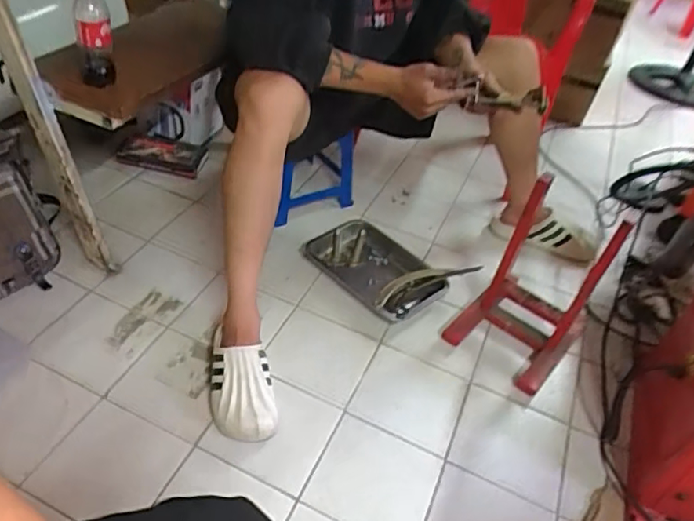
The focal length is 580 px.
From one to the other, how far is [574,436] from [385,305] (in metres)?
0.428

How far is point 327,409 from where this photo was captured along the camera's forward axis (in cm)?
106.6

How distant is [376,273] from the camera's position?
1342 millimetres

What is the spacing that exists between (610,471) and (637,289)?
493mm

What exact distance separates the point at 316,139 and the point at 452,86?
1.317ft

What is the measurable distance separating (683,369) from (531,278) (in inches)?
16.12

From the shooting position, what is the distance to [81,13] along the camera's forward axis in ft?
2.798

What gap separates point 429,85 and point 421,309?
502mm

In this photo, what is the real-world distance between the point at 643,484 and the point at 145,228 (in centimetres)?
107.9

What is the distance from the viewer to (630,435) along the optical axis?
1085mm

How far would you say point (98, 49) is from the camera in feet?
3.014

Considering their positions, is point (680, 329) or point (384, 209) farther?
point (384, 209)

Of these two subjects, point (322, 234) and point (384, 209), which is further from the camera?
point (384, 209)

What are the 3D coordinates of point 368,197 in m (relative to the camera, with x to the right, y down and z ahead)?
(0.055, -0.162, 1.507)

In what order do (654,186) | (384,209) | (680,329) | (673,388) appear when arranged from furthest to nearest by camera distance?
1. (384,209)
2. (654,186)
3. (680,329)
4. (673,388)

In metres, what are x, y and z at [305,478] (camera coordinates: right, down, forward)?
(-0.069, 0.359, 0.959)

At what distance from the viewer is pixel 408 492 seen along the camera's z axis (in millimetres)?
974

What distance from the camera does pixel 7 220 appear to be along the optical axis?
104.2 centimetres

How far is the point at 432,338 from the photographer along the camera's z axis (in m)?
1.230

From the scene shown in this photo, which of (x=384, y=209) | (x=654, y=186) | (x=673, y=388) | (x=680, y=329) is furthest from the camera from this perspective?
(x=384, y=209)

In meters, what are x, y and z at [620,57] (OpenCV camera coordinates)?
(1.143, -0.851, 2.545)

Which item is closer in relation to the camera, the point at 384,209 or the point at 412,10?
the point at 412,10

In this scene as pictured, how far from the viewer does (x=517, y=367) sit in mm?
1204
